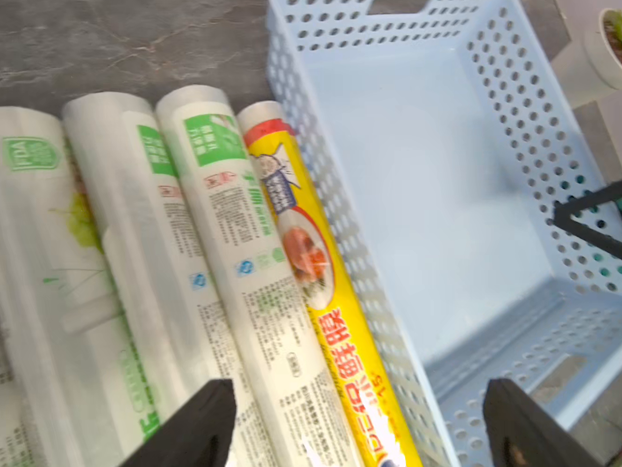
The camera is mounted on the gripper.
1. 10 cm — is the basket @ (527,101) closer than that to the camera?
nope
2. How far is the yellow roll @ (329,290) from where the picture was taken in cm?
21.4 cm
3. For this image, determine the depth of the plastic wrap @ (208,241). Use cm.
20.1 cm
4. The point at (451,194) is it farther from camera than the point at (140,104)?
yep
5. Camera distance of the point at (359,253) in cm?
20.2 cm
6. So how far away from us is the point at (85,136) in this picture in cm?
19.5 cm
